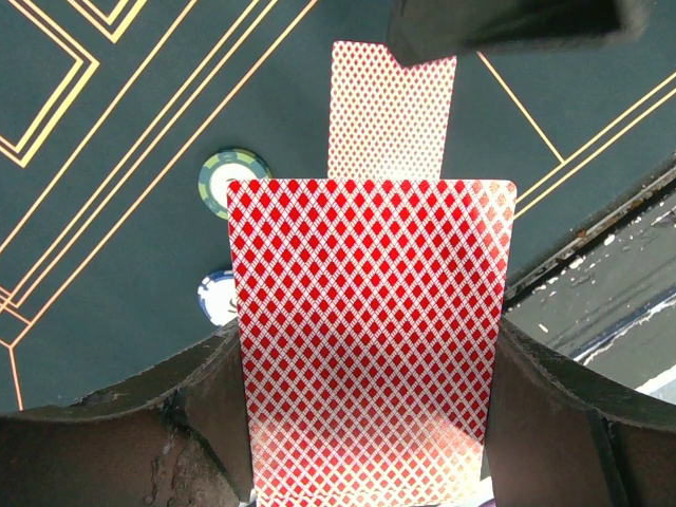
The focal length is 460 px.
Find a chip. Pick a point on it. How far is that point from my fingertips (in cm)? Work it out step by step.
Where the fingertips would meet: at (374, 311), depth ≈ 14.9 cm
Chip: at (235, 164), depth ≈ 24.6 cm
Forward = object depth - fingertip depth = 24.6 - 14.9 = 9.7 cm
Right of the fingertips ≈ -7.7 cm
Down from the fingertips ≈ -6.8 cm
Distance = √(forward² + right² + down²) = √(9.7² + (-7.7)² + (-6.8)²) = 14.1 cm
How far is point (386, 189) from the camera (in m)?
0.10
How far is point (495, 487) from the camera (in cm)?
11.6
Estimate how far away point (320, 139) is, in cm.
24.8
